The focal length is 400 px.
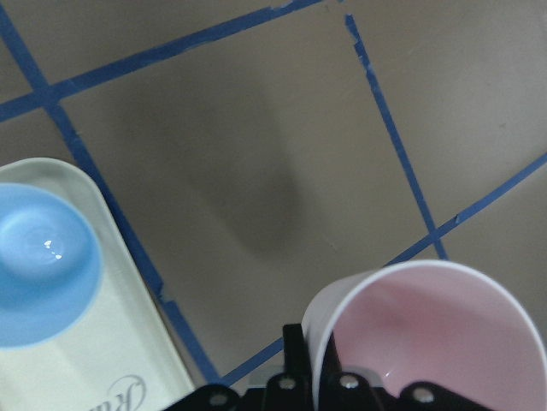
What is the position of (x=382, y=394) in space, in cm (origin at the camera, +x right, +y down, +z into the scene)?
(3.1, 5.4, 11.5)

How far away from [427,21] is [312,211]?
0.211 m

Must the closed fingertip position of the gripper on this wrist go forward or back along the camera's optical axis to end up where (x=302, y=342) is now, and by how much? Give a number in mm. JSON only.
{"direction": "back", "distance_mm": 18}

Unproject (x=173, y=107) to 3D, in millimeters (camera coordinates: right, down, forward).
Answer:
(-74, -72, 285)

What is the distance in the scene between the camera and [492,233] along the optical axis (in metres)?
0.410

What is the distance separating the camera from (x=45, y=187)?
253mm

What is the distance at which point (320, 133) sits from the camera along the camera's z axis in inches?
13.03

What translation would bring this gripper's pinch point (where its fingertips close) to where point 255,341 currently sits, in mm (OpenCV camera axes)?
(-29, 49, 156)

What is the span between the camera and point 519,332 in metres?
0.156

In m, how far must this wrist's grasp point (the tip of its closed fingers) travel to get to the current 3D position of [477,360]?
0.077

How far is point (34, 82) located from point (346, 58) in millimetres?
235

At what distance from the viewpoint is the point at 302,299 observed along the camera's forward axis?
0.330 meters

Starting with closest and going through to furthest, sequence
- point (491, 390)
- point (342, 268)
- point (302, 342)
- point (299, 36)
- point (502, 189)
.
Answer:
point (302, 342), point (491, 390), point (299, 36), point (342, 268), point (502, 189)

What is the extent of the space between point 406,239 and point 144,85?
10.18 inches

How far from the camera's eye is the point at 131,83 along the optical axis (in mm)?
274

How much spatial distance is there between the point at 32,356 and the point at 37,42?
0.202m

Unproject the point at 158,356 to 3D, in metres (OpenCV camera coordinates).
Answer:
(-0.085, 0.108, 0.286)

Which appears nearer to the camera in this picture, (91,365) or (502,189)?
(91,365)

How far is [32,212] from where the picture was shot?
0.250 m

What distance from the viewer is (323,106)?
13.03 inches

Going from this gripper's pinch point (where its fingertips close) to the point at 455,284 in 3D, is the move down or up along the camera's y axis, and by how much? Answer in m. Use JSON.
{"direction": "up", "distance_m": 0.025}

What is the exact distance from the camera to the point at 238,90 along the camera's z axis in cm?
30.3

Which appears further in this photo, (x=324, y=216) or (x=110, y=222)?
(x=324, y=216)

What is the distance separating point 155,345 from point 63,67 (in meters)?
0.199

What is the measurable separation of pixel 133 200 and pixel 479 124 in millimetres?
336

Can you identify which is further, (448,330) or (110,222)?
(110,222)

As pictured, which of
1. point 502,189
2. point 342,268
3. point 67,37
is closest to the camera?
point 67,37
